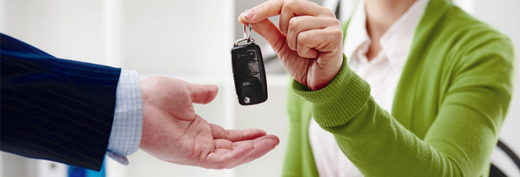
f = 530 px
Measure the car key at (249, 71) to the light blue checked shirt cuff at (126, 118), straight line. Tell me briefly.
Best guess: 15.5 cm.

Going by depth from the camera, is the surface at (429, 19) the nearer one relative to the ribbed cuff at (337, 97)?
Nope

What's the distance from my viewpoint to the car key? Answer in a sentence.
The car key sits about 64.5 cm away.

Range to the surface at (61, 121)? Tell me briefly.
Close to 59.3 cm.

